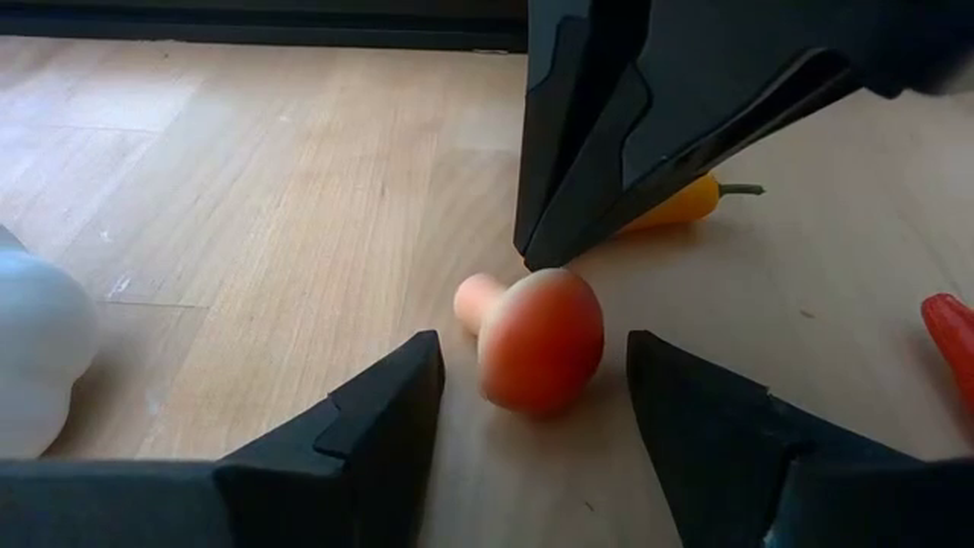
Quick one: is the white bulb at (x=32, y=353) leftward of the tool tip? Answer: yes
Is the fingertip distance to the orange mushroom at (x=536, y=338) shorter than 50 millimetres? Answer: yes
